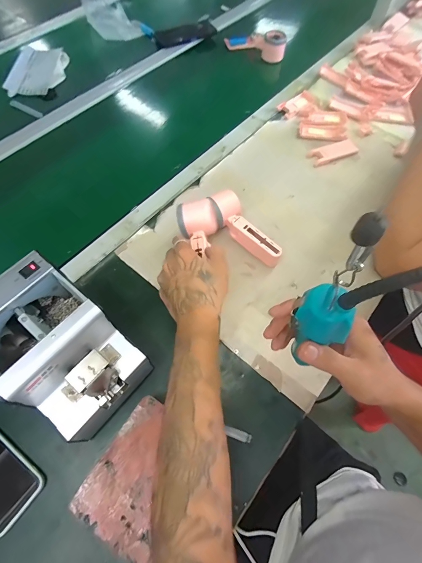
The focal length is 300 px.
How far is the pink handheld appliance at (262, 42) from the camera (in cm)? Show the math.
Opposite edges: (226, 47), (287, 37)
Actual size ≈ 16.6 cm
Size in pixels = √((287 - 226)² + (47 - 37)²) = 62 px
Depth = focal length × actual size / size in pixels = 300 × 16.6 / 62 = 80.3 cm
